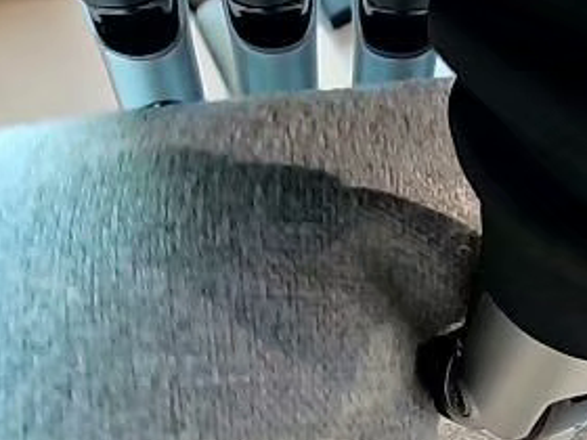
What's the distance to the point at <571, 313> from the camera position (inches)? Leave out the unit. 2.8
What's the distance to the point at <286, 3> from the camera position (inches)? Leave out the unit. 4.1
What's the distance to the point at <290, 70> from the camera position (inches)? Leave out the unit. 4.6
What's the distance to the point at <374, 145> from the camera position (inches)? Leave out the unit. 3.6
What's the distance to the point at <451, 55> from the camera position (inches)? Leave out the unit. 2.6
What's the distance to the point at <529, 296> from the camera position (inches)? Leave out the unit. 2.9
